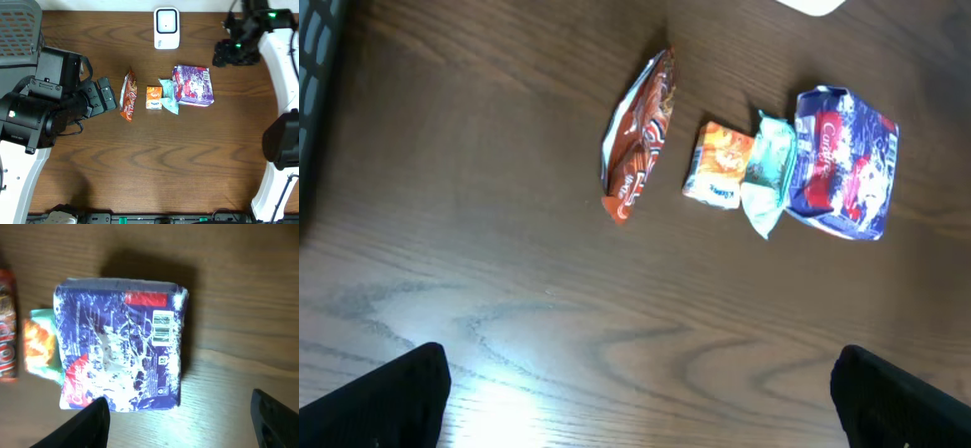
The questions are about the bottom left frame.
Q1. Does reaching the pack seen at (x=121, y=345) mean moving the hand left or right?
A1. left

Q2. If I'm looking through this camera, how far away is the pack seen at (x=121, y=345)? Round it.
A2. 0.19 metres

